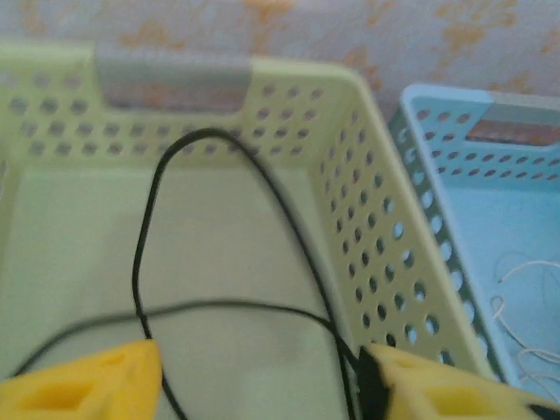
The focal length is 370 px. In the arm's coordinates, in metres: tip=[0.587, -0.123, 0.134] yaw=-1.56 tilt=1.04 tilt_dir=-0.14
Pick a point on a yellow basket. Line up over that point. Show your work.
Yellow basket: pixel (352, 189)
Going straight down, the gripper lands at: (208, 412)
Gap right in the picture ≈ 0.069 m
Gap up in the picture ≈ 0.111 m
Picture right, in the arm's axes = (cos(yaw), sin(yaw)) = (cos(-1.56), sin(-1.56)) = (0.011, -1.000)
Picture up, in the arm's axes = (-sin(yaw), cos(yaw)) = (1.000, 0.011)
Move = gap right × picture right + gap up × picture up = 0.069 × (0.011, -1.000) + 0.111 × (1.000, 0.011) = (0.112, -0.068) m
Goal = tip + move = (0.587, -0.123) + (0.112, -0.068) = (0.699, -0.191) m
Length of the move = √(0.112² + (-0.068)²) = 0.131 m
Already lined up (within 0.02 m)? 0.131 ≥ 0.02, so no
